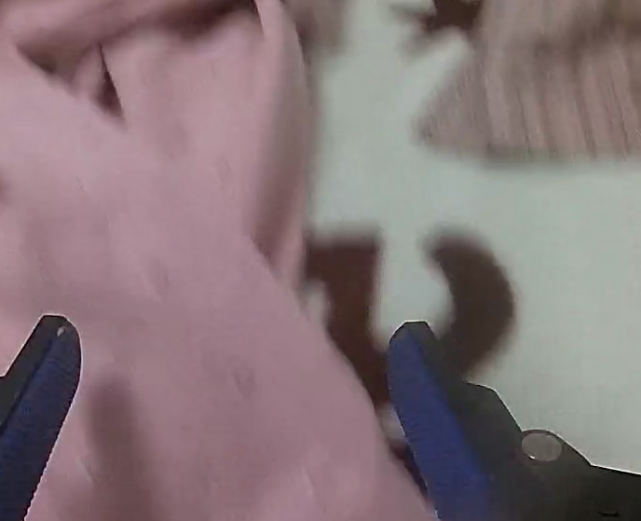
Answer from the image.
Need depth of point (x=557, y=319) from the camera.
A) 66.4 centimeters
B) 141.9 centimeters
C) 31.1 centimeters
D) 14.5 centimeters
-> D)
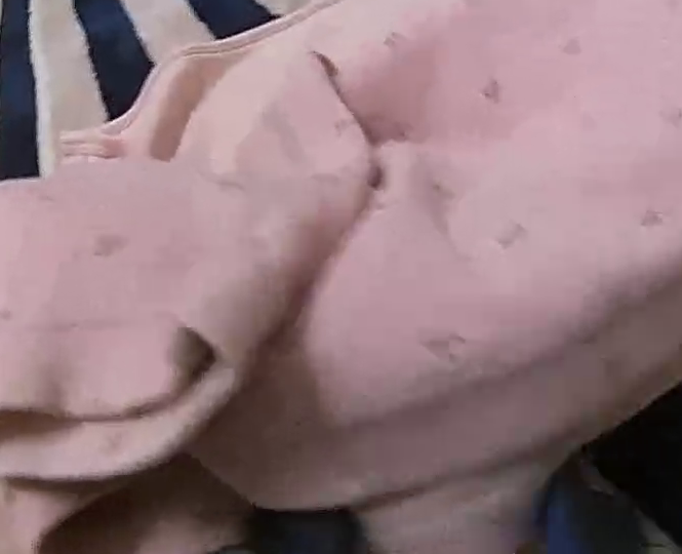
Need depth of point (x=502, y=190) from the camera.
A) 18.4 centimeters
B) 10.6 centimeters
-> B)
